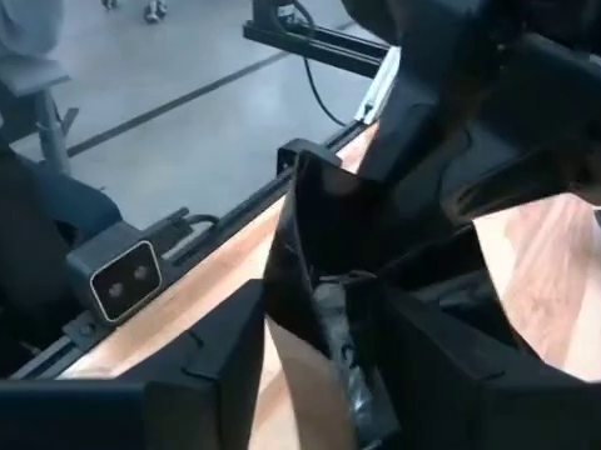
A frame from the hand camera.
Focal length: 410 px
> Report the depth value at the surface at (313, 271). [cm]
10.7 centimeters
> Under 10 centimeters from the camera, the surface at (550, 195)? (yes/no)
no
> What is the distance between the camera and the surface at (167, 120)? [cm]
198.8 centimeters
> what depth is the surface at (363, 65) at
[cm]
56.2 centimeters
